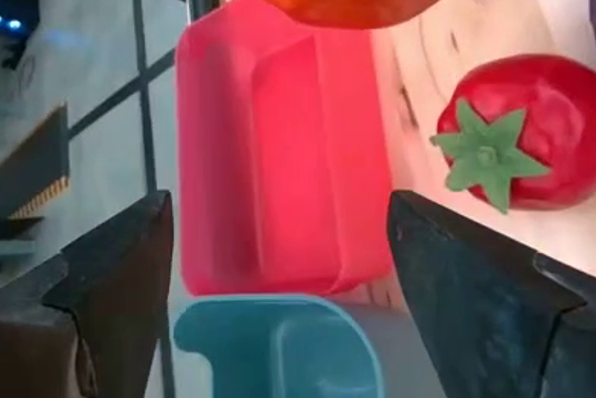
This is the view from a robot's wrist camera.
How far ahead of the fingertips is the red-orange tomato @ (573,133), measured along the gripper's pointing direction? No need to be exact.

7 centimeters in the pointing direction.

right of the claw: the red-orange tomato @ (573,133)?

yep

